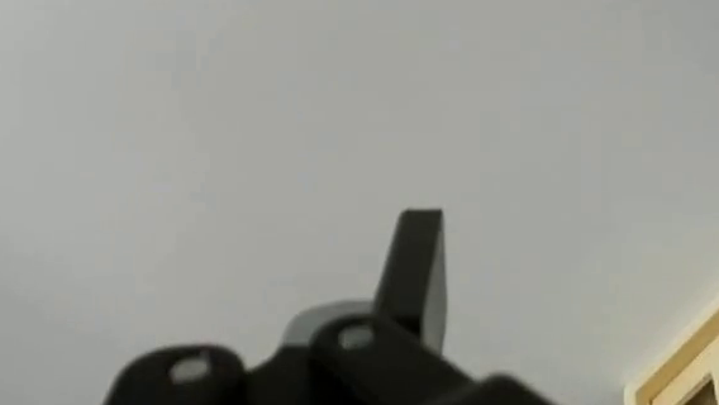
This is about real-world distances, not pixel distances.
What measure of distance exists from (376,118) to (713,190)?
157 mm

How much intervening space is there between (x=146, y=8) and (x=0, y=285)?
0.631 feet

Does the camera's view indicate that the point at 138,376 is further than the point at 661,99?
No

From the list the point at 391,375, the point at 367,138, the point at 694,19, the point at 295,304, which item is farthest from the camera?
the point at 295,304

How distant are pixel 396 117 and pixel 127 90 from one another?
0.380 feet

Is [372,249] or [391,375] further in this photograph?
[372,249]

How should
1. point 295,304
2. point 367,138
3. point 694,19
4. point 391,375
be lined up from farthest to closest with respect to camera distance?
point 295,304 → point 367,138 → point 694,19 → point 391,375

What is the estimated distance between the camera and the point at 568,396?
50.8 centimetres

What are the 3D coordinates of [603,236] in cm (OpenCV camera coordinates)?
(11.5, 1.7, 43.3)

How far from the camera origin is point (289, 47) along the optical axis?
15.50 inches

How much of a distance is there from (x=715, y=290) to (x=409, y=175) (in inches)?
6.44

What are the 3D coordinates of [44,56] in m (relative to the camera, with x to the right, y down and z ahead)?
(-0.130, -0.063, 0.417)

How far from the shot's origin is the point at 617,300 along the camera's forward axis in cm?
45.7

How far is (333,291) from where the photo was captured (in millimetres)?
482

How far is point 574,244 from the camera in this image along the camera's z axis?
439 millimetres

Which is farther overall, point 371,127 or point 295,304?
point 295,304

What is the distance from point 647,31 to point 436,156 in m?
0.111

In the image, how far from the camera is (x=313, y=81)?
1.322ft

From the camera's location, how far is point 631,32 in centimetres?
36.2

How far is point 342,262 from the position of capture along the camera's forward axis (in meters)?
0.468

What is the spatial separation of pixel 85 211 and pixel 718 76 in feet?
0.985

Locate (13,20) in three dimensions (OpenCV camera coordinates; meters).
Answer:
(-0.140, -0.076, 0.408)

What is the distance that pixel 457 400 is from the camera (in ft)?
0.319
